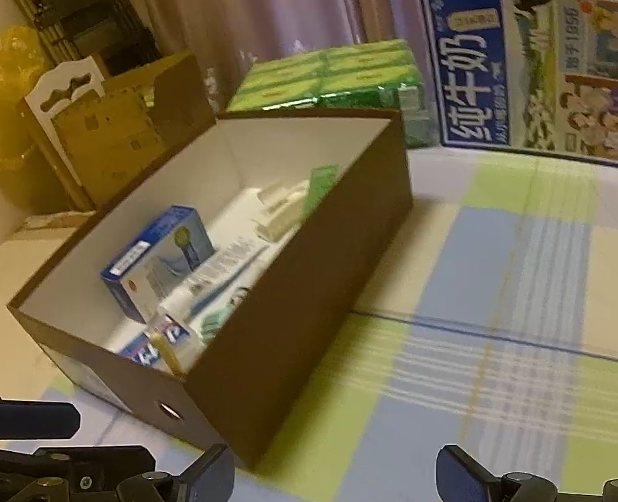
[request] between the spot at (467,471) and the spot at (133,233) which is further from camera
Reply in plain English.
[reply] The spot at (133,233) is further away.
[request] Check whether the spot at (505,389) lies at a greater depth than the spot at (375,33). (yes/no)
[reply] No.
[request] How far from the camera would you say the spot at (224,303) is in metres? Reply in plain English.
[reply] Close to 0.460 meters.
[request] Say the depth of the spot at (460,322). Use metres. Reply in plain English.
[reply] Its depth is about 0.380 meters.
[request] Not the pixel distance, the real one: how far is the spot at (505,389) from the spot at (375,33) in metres? Reply in plain English.
[reply] Looks like 1.351 meters.
[request] Say whether the spot at (404,290) is located less than 0.3 meters from the camera that shot this. (yes/no)
[reply] No.
